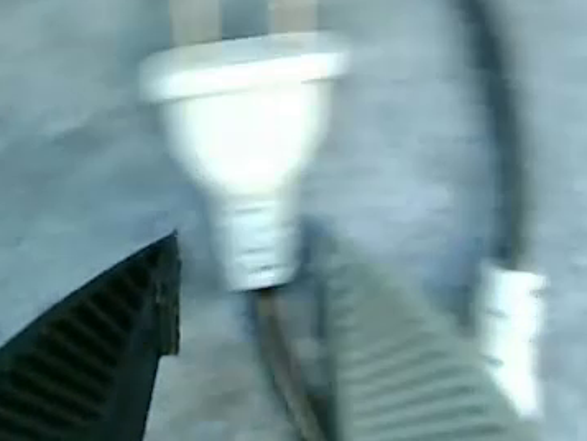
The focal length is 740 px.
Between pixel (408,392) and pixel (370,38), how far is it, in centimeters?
I get 4.4 centimeters.
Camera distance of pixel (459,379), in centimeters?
Estimated at 9.6 centimeters.
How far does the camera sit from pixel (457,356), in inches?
Somewhere near 3.9 inches.
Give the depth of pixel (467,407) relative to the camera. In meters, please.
Pixel (467,407) sits about 0.092 meters away.
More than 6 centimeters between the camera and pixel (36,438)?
yes
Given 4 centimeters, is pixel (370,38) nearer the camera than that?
no
